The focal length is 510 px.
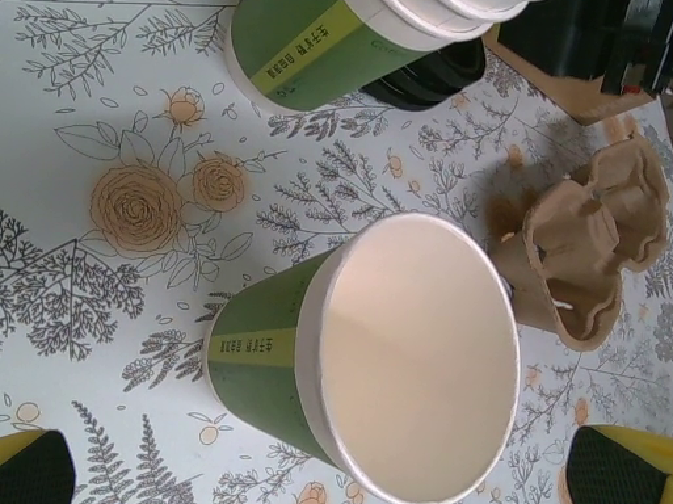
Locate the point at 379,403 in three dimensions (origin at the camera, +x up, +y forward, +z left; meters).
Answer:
(-0.063, 0.213, -0.018)

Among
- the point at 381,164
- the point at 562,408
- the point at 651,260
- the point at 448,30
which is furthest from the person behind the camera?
the point at 651,260

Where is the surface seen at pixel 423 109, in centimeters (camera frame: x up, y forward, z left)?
(9.2, 33.5, -5.5)

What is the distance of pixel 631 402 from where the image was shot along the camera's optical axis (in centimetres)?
45.0

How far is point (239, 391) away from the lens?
0.19m

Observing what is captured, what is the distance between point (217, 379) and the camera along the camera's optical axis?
204 millimetres

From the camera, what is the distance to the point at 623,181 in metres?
0.45

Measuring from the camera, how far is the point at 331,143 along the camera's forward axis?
290mm

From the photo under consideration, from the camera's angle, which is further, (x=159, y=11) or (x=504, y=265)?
(x=504, y=265)

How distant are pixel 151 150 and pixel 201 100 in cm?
3.8

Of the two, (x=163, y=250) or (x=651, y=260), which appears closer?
(x=163, y=250)

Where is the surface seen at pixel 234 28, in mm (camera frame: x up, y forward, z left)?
(106, 241, 49)

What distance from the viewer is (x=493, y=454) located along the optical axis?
166mm

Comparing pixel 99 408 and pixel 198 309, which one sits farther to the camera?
pixel 198 309

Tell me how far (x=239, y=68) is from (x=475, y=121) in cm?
19.6

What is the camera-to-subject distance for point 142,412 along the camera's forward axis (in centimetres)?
20.5

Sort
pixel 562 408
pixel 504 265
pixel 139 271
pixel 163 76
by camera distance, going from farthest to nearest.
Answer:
pixel 562 408 > pixel 504 265 > pixel 163 76 > pixel 139 271

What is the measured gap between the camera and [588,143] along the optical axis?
1.558 ft

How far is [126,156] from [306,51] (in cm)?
8.9

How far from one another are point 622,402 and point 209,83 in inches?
16.36

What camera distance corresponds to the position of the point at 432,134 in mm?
345

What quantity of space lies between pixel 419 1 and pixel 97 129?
13.9 centimetres

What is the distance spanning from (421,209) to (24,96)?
0.22 m
